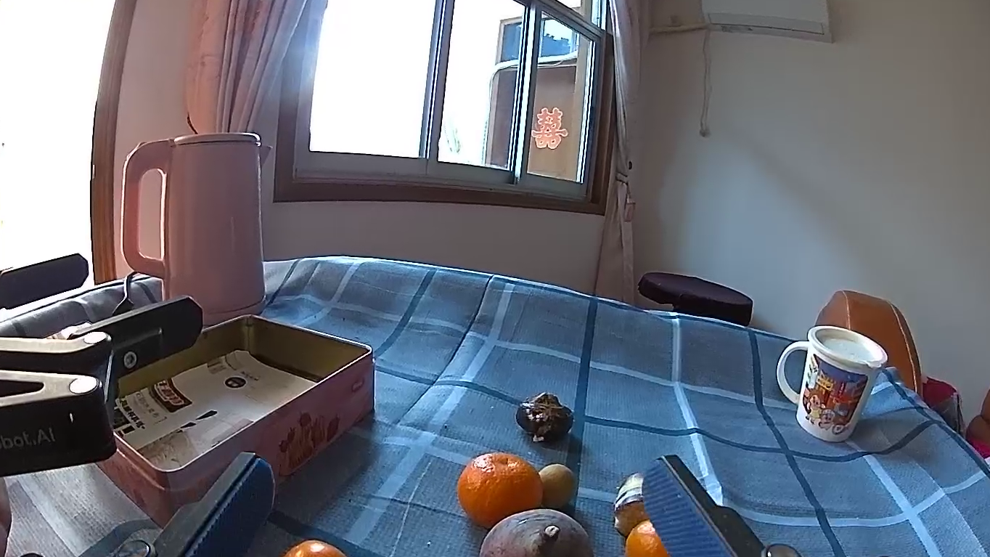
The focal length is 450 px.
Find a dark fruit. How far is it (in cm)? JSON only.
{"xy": [545, 417], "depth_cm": 31.6}
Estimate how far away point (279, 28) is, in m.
0.908
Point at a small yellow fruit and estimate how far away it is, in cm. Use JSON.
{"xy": [558, 486], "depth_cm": 24.6}
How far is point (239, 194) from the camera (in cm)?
47.1
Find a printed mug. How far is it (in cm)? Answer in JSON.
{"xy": [830, 384], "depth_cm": 31.6}
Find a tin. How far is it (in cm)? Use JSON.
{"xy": [322, 417], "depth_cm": 28.2}
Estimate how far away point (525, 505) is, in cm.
22.1
